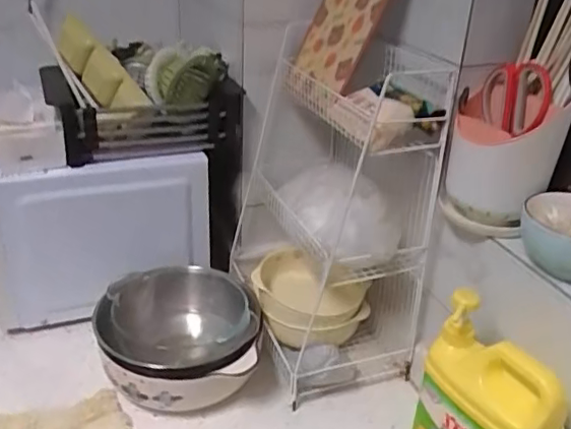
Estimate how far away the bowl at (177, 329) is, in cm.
83.9
